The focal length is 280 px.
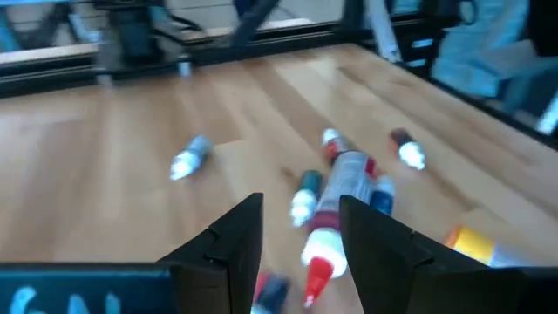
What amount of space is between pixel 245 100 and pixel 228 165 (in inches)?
4.89

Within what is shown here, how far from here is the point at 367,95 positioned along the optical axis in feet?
1.241

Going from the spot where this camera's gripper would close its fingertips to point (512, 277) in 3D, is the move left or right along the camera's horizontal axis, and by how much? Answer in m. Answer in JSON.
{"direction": "right", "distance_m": 0.021}

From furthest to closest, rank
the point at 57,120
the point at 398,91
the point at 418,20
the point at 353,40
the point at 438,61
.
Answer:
the point at 438,61 → the point at 418,20 → the point at 353,40 → the point at 398,91 → the point at 57,120

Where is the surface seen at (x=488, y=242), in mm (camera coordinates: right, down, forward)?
(123, 49, 166)

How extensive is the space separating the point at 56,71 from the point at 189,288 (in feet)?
1.556

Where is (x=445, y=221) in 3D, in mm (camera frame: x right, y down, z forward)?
(129, 49, 218)

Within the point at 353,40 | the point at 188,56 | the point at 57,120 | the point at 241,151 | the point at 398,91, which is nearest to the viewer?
the point at 241,151

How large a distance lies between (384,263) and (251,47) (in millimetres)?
450

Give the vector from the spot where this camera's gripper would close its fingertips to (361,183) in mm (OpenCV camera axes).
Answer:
(49, -1, 96)

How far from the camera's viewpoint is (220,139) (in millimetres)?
300

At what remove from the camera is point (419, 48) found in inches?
24.04

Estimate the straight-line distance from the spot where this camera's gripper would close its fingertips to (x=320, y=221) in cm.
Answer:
7.7

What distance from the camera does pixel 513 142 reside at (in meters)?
0.298

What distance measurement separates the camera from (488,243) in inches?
6.47

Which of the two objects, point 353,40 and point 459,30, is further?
point 459,30

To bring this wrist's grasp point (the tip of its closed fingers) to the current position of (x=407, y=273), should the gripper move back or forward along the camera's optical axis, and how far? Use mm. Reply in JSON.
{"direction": "back", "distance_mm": 48}

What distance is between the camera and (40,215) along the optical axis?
0.722ft

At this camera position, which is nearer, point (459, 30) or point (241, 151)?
point (241, 151)

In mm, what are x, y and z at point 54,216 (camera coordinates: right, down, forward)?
(-177, 45, 219)

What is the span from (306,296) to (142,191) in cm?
16.2

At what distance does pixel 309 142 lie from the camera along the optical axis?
29.6 centimetres

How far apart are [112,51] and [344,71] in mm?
355

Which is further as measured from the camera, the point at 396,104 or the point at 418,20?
the point at 418,20

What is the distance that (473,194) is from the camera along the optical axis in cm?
24.1

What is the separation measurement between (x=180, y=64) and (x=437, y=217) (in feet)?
1.244

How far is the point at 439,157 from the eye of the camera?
0.917 ft
